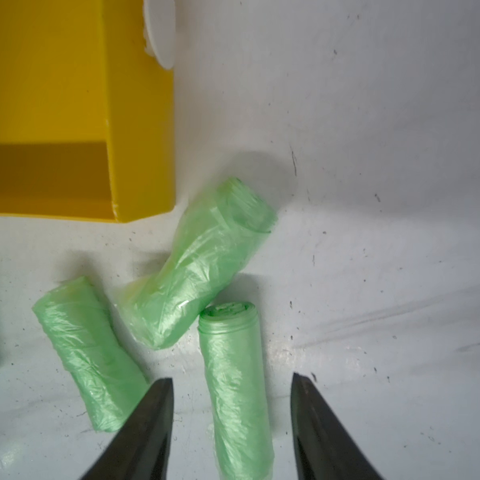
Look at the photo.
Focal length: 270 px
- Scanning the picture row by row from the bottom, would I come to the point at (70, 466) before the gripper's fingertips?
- Yes.
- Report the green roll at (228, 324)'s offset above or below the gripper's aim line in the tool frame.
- The gripper should go 2.5 centimetres down.
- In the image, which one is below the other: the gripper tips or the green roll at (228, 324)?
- The gripper tips appear below the green roll at (228, 324) in the image.
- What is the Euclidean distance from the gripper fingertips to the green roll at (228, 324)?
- About 6.5 centimetres from the green roll at (228, 324).
